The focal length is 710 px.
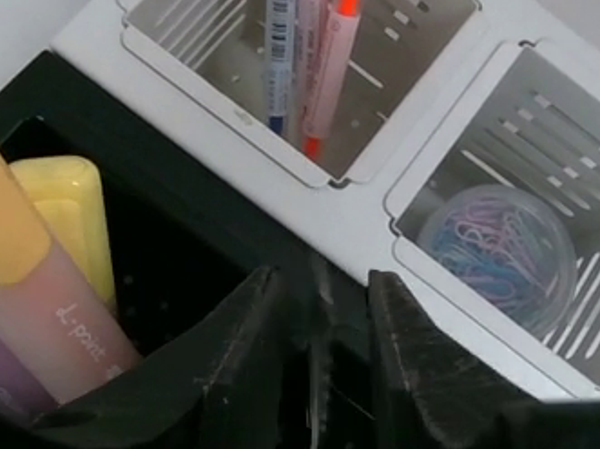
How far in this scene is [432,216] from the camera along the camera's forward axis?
0.251m

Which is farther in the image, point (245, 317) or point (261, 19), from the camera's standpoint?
point (261, 19)

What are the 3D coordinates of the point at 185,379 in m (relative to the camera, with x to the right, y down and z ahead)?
(-0.014, 0.019, 0.090)

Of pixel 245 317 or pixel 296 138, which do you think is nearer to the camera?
pixel 245 317

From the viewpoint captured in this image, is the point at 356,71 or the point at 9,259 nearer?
the point at 9,259

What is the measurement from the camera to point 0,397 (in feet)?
0.589

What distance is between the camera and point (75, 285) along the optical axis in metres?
0.169

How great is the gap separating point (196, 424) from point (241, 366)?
2.5 centimetres

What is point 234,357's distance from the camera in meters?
0.098

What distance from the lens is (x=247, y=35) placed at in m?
0.303

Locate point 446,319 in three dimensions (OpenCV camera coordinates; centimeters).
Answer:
(3.9, 2.5, 18.7)

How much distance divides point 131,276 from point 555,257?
0.476 feet

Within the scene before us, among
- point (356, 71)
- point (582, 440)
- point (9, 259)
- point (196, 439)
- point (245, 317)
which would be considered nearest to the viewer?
point (582, 440)

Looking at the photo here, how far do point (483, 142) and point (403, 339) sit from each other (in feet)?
0.583

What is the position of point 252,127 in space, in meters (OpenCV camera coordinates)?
(-0.012, -0.026, 0.192)

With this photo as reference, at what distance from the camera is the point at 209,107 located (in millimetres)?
191

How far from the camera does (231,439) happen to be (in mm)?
94

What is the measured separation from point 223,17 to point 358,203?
114mm

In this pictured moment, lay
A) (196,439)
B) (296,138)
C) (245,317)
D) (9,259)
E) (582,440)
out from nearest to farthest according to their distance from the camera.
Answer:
1. (582,440)
2. (196,439)
3. (245,317)
4. (9,259)
5. (296,138)

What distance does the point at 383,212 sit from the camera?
0.192m

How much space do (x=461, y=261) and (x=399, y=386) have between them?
169 mm

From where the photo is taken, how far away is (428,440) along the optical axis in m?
0.062

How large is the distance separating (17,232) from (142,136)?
0.048 m
